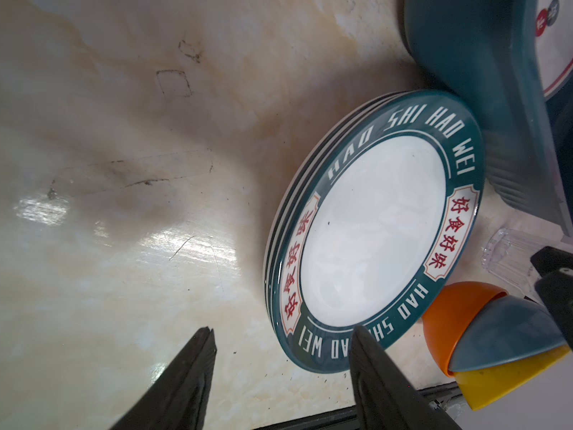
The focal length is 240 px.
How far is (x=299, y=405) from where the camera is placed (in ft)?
0.855

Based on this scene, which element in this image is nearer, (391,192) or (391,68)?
(391,68)

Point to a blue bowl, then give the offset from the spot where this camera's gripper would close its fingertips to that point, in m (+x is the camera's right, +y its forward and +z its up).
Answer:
(505, 335), offset (0.206, 0.137, -0.057)

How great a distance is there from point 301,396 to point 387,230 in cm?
18.7

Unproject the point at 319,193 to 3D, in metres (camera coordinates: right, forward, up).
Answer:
(0.018, 0.129, 0.011)

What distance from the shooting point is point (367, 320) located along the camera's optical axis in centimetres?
22.0

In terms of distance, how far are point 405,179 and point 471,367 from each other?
0.643 ft

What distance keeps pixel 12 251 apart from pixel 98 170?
0.047 m

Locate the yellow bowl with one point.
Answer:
[505, 375]

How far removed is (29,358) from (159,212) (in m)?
0.091

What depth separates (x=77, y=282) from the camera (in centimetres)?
11.5

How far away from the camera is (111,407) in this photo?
0.491 feet

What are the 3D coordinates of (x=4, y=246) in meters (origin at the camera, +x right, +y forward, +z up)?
(-0.117, 0.097, -0.012)

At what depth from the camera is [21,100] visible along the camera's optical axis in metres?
0.083

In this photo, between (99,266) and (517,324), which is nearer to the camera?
(99,266)

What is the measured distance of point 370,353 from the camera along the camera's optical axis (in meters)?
0.080

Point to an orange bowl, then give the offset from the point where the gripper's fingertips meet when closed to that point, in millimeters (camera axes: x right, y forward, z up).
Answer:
(453, 316), offset (183, 172, -54)

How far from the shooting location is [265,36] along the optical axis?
0.379 ft

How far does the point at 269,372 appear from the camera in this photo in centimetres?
21.5

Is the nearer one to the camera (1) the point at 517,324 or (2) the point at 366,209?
(2) the point at 366,209
